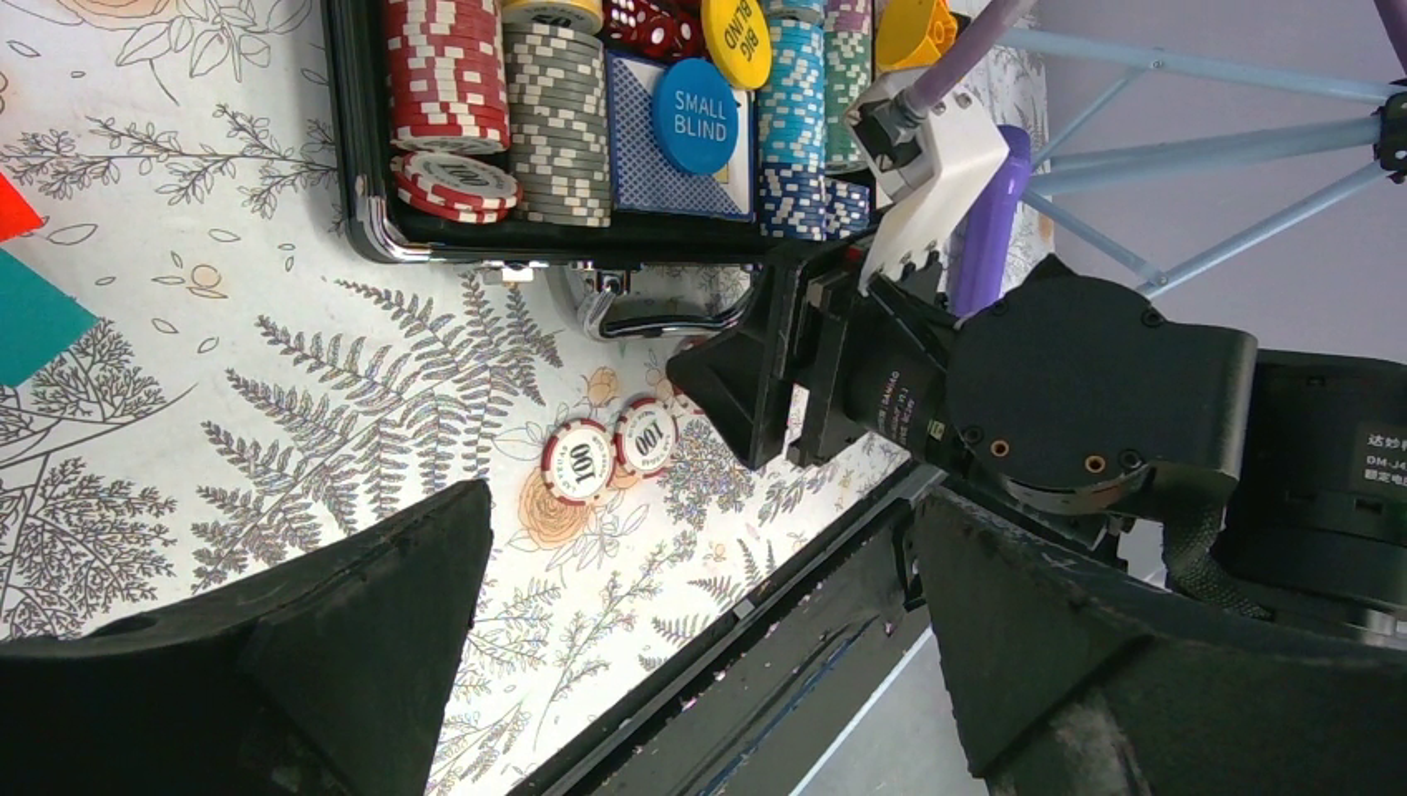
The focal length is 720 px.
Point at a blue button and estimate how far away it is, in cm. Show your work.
Position in the image: (696, 108)
Edges: (695, 58), (695, 173)
Size in pixels = 173 − 58 = 115 px
True size ≈ 4.9 cm
Depth = focal length × true size ÷ size in pixels = 720 × 4.9 ÷ 115 = 30.7 cm
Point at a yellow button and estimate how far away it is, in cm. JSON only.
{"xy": [745, 70], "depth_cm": 33.5}
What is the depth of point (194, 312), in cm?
22.1
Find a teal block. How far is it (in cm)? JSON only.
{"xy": [45, 322], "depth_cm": 17.8}
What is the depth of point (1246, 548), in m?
0.211
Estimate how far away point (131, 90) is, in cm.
20.6
